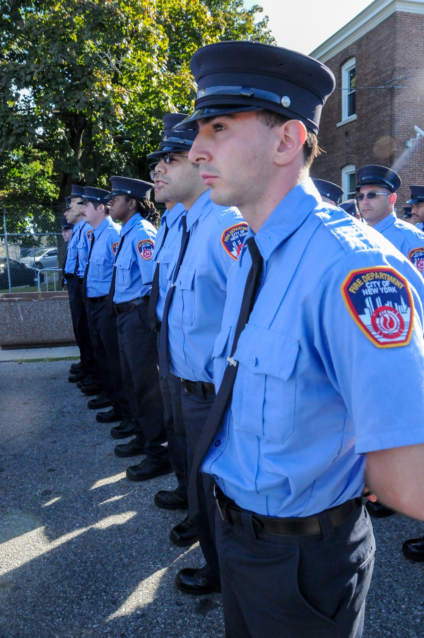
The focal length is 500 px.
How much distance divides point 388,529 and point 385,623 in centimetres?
87

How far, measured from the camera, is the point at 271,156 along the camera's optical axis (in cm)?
128

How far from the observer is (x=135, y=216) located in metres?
4.61

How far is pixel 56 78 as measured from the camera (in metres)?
12.5

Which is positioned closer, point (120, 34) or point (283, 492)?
point (283, 492)

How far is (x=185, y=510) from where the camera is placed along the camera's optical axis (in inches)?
138

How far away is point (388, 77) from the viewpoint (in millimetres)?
15516

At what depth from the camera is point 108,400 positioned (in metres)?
5.74

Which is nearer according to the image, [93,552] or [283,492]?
[283,492]

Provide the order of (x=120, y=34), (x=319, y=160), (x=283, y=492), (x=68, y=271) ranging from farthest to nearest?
(x=319, y=160), (x=120, y=34), (x=68, y=271), (x=283, y=492)

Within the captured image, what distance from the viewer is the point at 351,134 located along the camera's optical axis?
17.6m

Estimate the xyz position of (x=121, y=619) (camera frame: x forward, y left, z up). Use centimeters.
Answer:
(247, 44, -148)

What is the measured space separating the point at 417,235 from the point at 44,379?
5.10 meters

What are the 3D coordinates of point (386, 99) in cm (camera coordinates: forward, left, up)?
(1565, -545, 685)

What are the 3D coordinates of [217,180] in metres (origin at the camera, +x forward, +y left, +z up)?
(1.35, -0.01, 0.37)

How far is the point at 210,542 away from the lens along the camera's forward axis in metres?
2.49

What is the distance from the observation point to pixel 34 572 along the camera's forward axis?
2.84 meters

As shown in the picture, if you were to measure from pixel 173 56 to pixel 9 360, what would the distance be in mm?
14778

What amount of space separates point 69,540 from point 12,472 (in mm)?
1195

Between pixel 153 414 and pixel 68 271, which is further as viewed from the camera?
pixel 68 271

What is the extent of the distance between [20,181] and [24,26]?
465 cm

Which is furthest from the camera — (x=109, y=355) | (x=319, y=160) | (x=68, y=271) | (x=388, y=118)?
(x=319, y=160)

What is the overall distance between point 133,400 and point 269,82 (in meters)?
3.37
